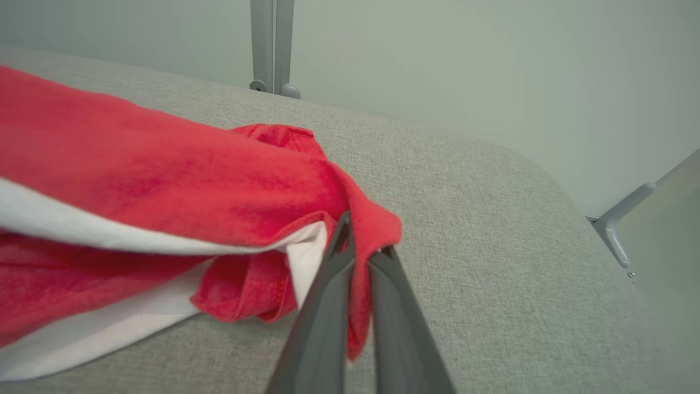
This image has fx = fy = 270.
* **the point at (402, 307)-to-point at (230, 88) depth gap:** 8.8 inches
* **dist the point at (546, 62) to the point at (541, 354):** 21.6 inches
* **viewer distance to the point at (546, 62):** 19.4 inches
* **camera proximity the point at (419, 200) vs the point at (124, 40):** The point at (419, 200)
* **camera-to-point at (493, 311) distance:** 6.4 inches
